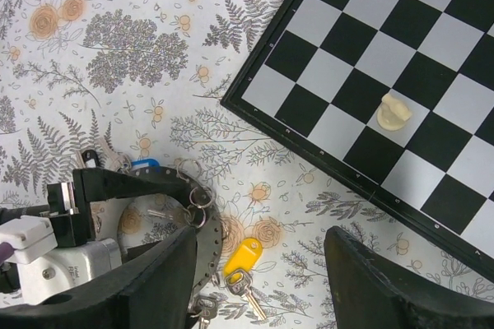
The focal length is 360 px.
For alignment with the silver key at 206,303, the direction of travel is left.
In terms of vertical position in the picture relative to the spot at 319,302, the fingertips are further up.
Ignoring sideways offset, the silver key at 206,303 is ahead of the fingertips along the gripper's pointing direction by 6 centimetres.
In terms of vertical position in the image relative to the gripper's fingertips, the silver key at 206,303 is further down.
